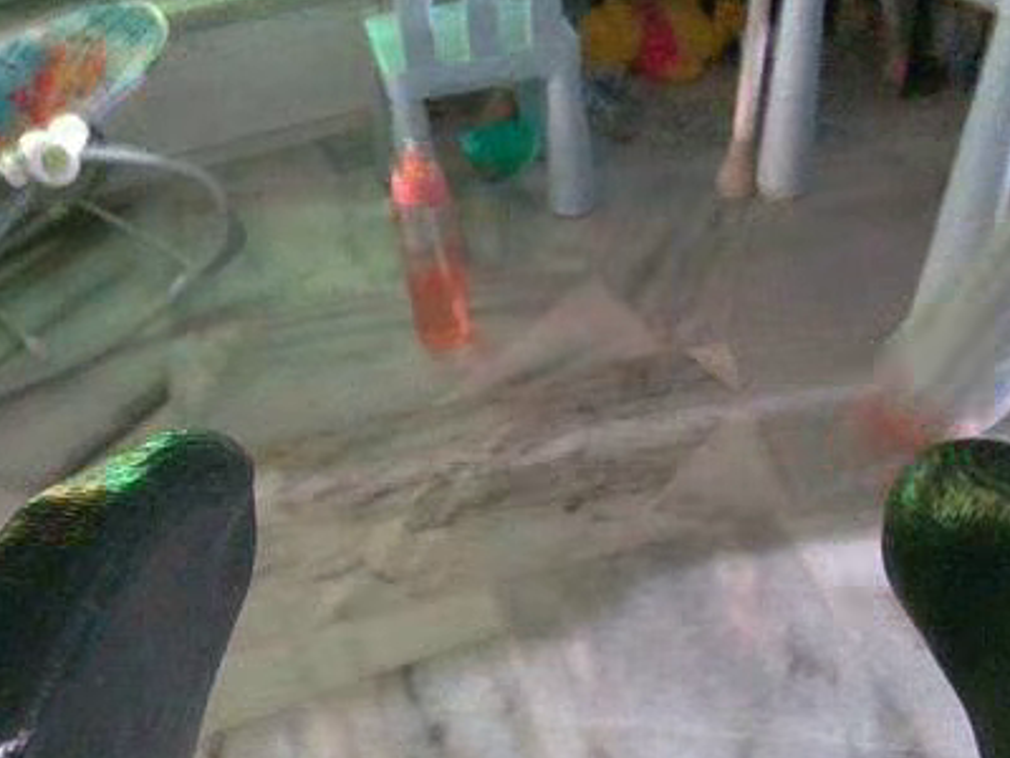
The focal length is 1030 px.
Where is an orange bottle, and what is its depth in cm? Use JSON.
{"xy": [422, 203], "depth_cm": 123.3}
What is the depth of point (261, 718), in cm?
94.6
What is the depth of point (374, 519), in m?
1.131
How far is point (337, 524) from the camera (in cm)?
113.2
